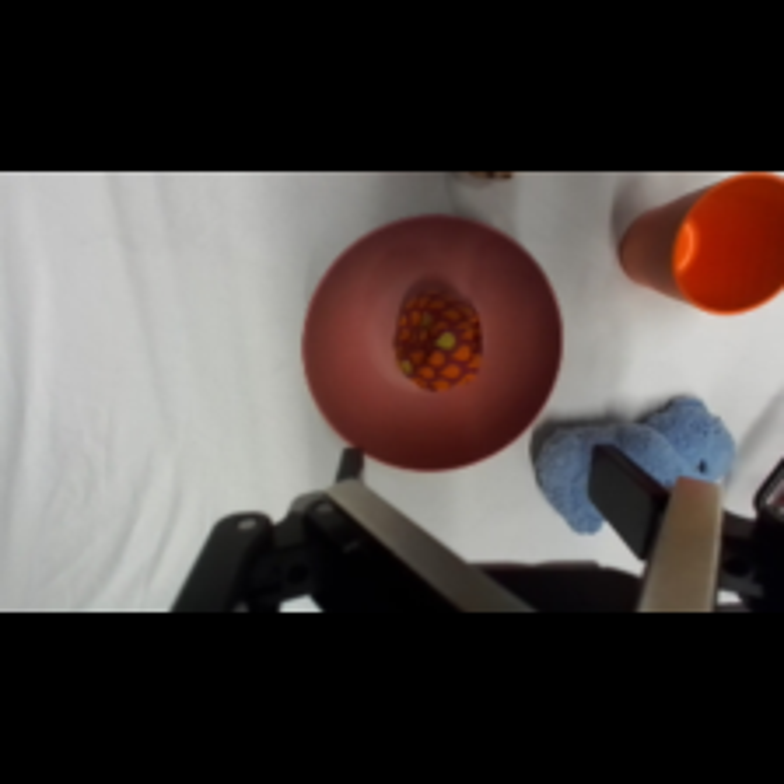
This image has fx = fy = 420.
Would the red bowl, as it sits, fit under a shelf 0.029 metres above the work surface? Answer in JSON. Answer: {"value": false}
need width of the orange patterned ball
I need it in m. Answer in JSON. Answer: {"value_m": 0.060}
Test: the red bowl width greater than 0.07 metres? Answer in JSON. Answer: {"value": true}
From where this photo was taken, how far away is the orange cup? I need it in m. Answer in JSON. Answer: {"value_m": 0.293}
